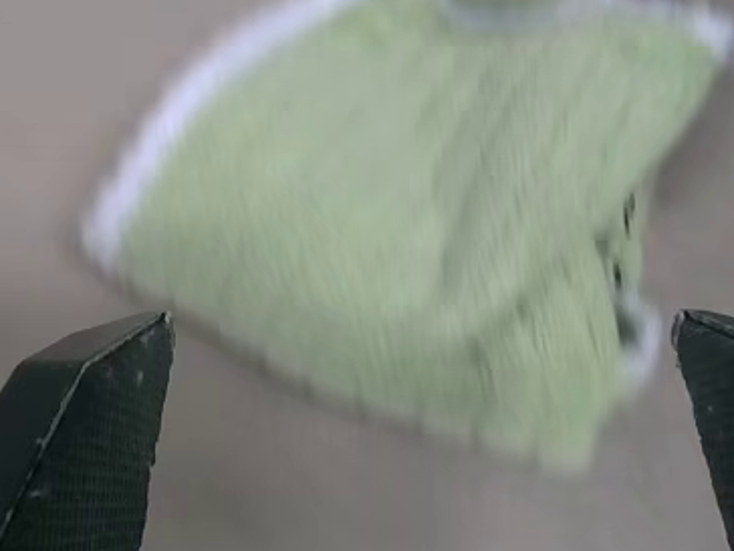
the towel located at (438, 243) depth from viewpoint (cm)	20.1
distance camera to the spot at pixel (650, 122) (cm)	24.1
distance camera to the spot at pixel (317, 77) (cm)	23.0
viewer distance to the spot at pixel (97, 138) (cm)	21.7
